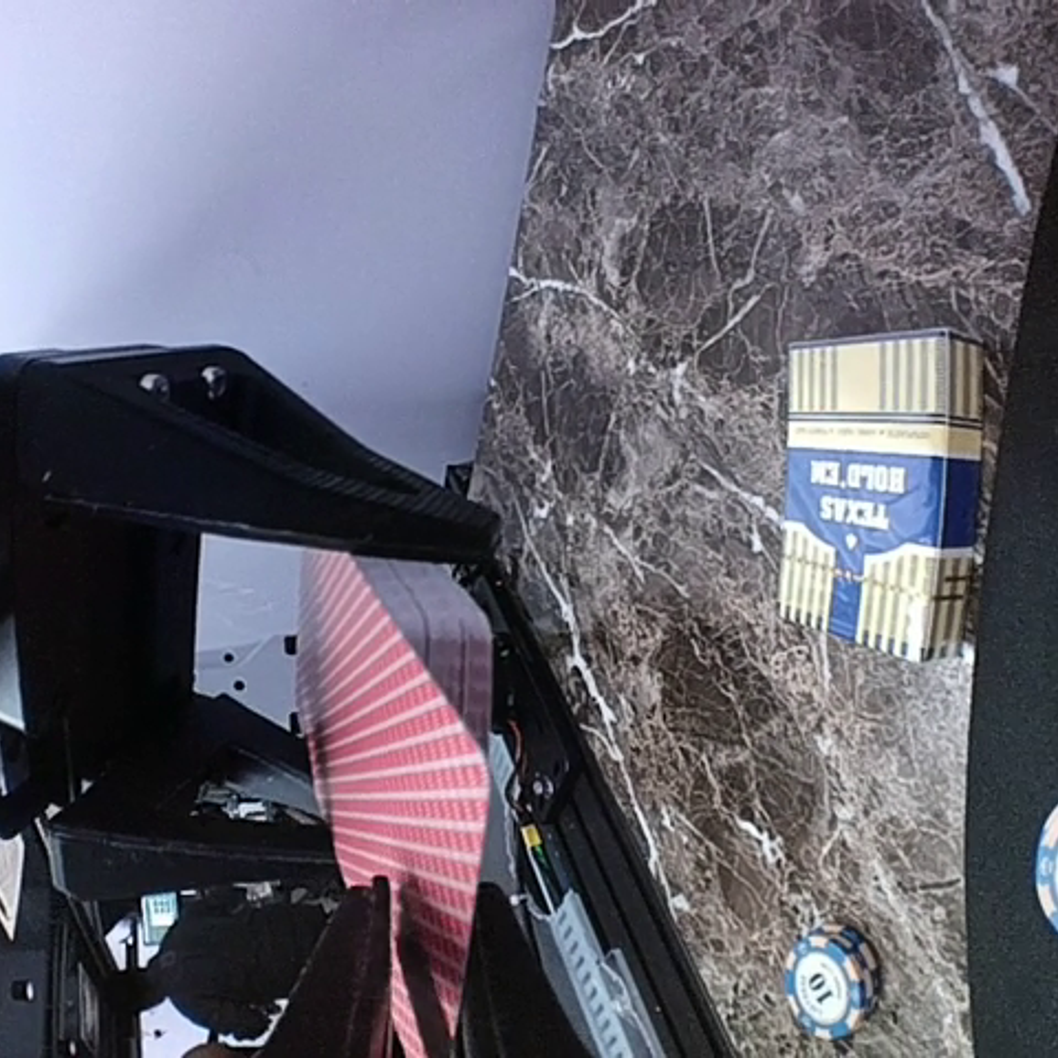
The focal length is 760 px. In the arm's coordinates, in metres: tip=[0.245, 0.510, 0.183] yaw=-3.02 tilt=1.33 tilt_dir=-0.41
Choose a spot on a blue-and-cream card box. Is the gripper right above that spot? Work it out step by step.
Blue-and-cream card box: pixel (895, 497)
Spot straight below the gripper: (423, 913)
Error right in the picture ≈ -0.044 m (measured parallel to the ground, though from here the point appears right of the landing spot)
Error up in the picture ≈ 0.067 m
Picture right, in the arm's axes = (cos(yaw), sin(yaw)) = (cos(-3.02), sin(-3.02)) = (-0.993, -0.121)
Picture up, in the arm's axes = (-sin(yaw), cos(yaw)) = (0.121, -0.993)
Move = error right * picture right + error up * picture up = -0.044 * (-0.993, -0.121) + 0.067 * (0.121, -0.993) = (0.052, -0.061) m
Target = tip + move = (0.245, 0.510) + (0.052, -0.061) = (0.297, 0.449) m
Length of the move = sqrt(0.052^2 + (-0.061)^2) = 0.080 m
Lined up (within 0.02 m)? 0.080 >= 0.02, so no
